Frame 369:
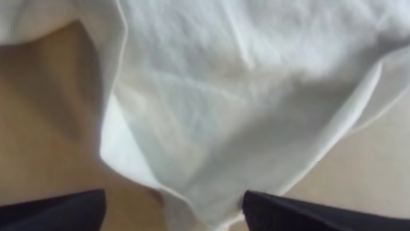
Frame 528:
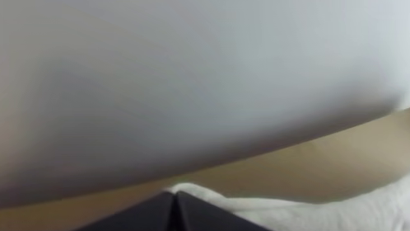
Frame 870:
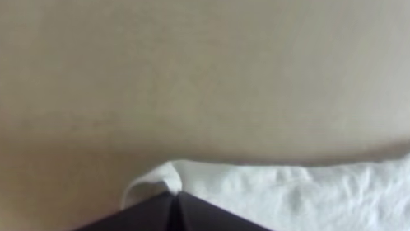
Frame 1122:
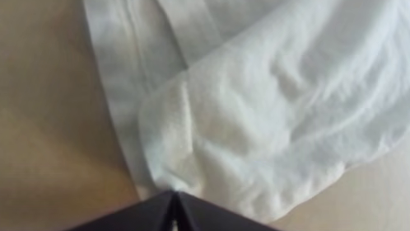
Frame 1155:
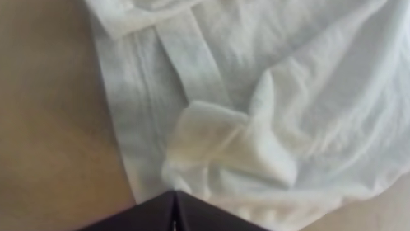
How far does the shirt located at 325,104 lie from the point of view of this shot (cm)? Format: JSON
{"estimate_cm": 15.2}
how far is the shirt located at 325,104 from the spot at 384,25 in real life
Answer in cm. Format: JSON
{"estimate_cm": 8.0}
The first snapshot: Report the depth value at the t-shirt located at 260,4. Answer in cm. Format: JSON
{"estimate_cm": 10.8}
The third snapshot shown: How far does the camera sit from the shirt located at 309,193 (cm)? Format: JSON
{"estimate_cm": 14.2}
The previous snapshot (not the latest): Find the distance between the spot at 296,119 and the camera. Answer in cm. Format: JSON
{"estimate_cm": 13.8}
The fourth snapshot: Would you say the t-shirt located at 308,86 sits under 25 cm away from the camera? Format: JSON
{"estimate": true}
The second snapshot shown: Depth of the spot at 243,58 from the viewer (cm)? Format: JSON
{"estimate_cm": 47.0}
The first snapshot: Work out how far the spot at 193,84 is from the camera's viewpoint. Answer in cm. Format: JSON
{"estimate_cm": 11.8}
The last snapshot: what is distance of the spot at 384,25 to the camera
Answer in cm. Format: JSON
{"estimate_cm": 16.2}
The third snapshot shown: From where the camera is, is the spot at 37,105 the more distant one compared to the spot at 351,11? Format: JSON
{"estimate": false}
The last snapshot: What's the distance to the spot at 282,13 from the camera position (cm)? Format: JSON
{"estimate_cm": 14.9}
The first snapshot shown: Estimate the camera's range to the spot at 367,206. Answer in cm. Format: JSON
{"estimate_cm": 14.9}
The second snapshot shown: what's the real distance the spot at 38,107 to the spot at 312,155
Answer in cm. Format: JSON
{"estimate_cm": 45.1}
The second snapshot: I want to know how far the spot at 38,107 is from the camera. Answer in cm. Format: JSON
{"estimate_cm": 39.3}
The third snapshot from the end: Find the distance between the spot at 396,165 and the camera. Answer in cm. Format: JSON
{"estimate_cm": 15.3}
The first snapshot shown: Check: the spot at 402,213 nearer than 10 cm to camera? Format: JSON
{"estimate": false}
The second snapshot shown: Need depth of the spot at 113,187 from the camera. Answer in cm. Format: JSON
{"estimate_cm": 55.4}
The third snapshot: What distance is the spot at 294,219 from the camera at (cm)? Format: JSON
{"estimate_cm": 13.9}
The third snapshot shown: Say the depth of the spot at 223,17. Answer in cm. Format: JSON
{"estimate_cm": 15.5}
